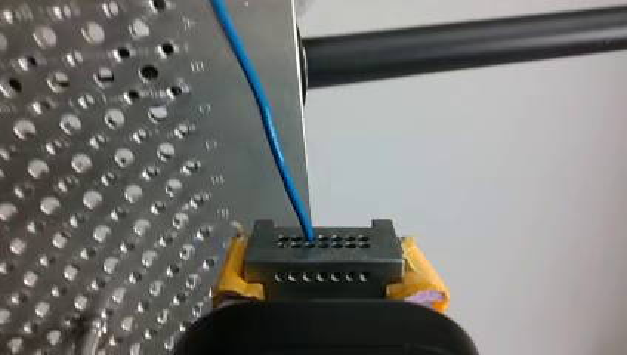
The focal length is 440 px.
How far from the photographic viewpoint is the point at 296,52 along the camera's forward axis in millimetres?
226

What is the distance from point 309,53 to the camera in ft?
0.838

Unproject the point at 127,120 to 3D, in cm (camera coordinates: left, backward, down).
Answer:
(9.2, -21.9, -3.4)

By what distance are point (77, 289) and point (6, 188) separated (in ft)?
0.212

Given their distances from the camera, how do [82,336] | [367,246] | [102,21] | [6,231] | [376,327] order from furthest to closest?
[82,336] > [6,231] > [102,21] > [367,246] > [376,327]

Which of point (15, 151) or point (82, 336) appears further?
point (82, 336)

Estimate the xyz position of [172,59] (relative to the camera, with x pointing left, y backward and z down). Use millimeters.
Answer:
(68, -213, -62)

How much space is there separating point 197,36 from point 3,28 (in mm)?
82

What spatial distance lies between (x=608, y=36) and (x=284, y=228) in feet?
0.921

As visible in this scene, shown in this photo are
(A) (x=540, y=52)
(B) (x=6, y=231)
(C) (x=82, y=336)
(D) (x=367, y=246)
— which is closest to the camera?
(D) (x=367, y=246)

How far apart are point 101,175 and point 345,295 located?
0.528 ft

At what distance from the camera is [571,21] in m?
0.288

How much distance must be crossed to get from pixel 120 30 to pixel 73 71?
0.095 ft

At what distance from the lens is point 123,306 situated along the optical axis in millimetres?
255

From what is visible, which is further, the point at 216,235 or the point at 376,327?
the point at 216,235

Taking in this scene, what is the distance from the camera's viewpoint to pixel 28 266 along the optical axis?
9.22 inches

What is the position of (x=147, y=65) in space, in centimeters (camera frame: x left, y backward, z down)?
(8.0, -21.2, -5.9)

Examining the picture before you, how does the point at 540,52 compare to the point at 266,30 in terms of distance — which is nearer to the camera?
the point at 266,30

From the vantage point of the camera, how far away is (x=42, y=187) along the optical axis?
0.221 m

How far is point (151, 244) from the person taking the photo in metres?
0.245

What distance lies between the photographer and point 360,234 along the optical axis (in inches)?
5.00

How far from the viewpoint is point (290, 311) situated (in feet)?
0.268

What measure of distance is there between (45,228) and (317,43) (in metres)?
0.177
